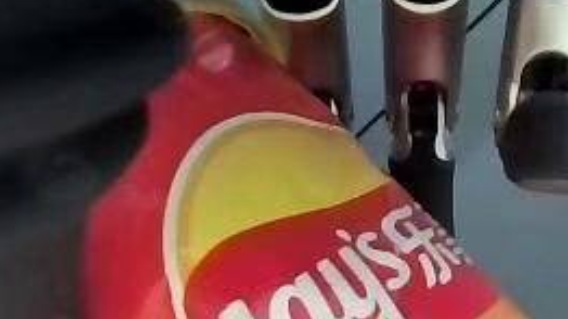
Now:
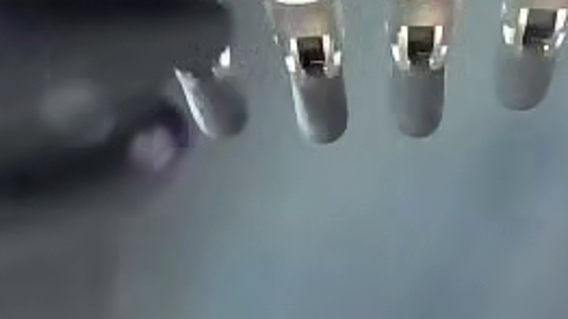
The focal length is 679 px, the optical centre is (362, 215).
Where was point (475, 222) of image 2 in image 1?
out of view
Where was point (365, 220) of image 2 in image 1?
out of view
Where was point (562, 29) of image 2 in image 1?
moved
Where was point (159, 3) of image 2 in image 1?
on the gripper
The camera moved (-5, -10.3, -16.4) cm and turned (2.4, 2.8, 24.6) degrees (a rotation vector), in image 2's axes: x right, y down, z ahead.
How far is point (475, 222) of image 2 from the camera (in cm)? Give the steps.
Match in image 1: out of view, so can't triangulate
Depth by eye ≈ 43.0 cm
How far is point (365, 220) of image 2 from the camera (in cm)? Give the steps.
Match in image 1: out of view, so can't triangulate
Depth by eye ≈ 43.4 cm
